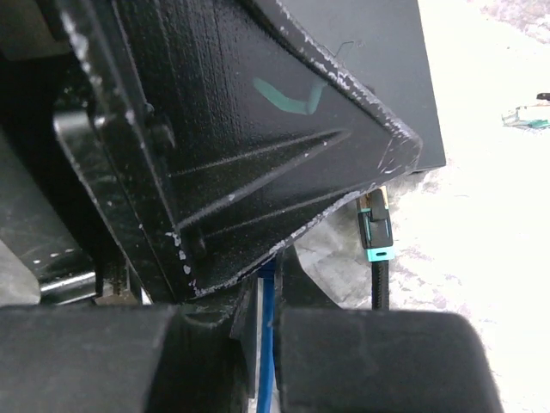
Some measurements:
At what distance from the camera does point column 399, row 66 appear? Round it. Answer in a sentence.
Point column 399, row 66 sits 5 inches from the camera.
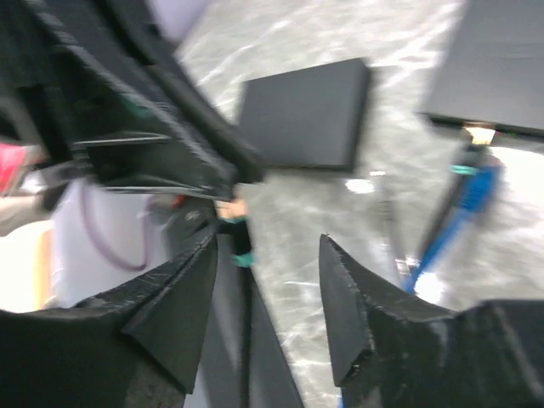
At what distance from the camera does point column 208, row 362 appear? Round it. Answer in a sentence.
Point column 208, row 362 sits 14 inches from the camera.
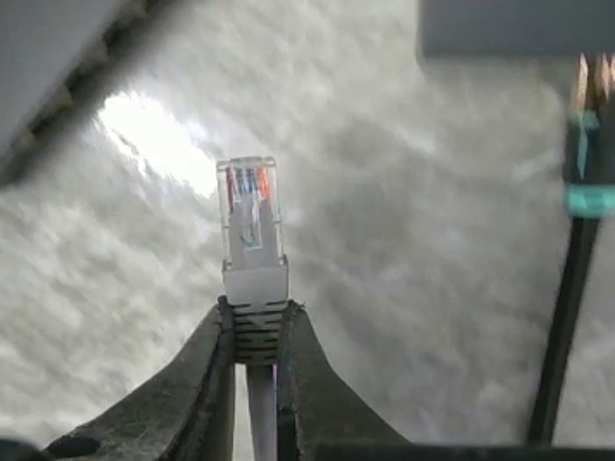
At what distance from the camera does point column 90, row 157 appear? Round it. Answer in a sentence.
Point column 90, row 157 sits 7 inches from the camera.
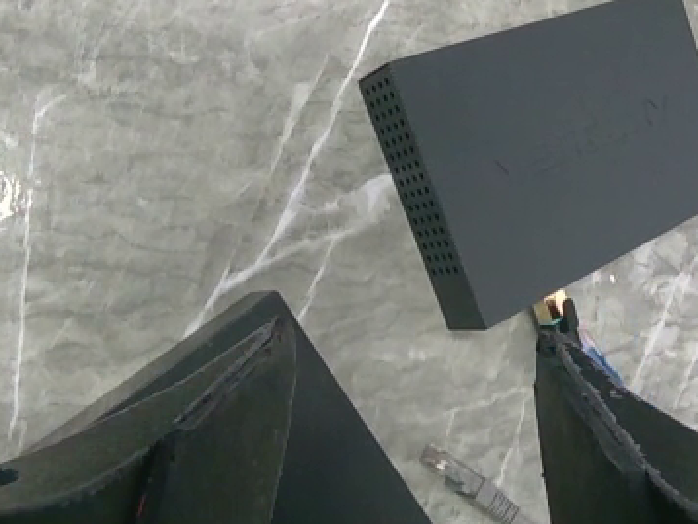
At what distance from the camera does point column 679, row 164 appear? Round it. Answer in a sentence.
Point column 679, row 164 sits 12 inches from the camera.
